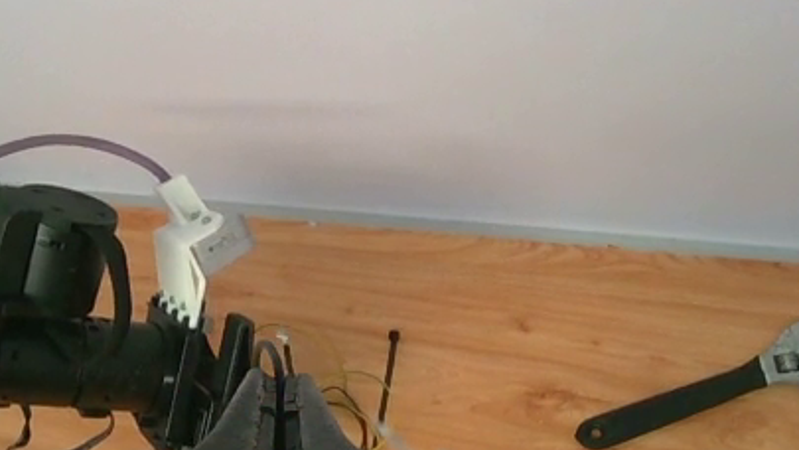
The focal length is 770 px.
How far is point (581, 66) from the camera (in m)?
0.533
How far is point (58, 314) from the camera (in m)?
0.413
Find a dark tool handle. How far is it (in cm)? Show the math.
Position in the image: (604, 431)
Opposite edges: (579, 440), (763, 373)
Size in pixels = √((763 - 579)² + (440 - 373)²) = 196 px
True size ≈ 13.0 cm
Depth = focal length · true size / size in pixels = 770 · 13.0 / 196 = 51.1 cm
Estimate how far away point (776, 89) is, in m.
0.489
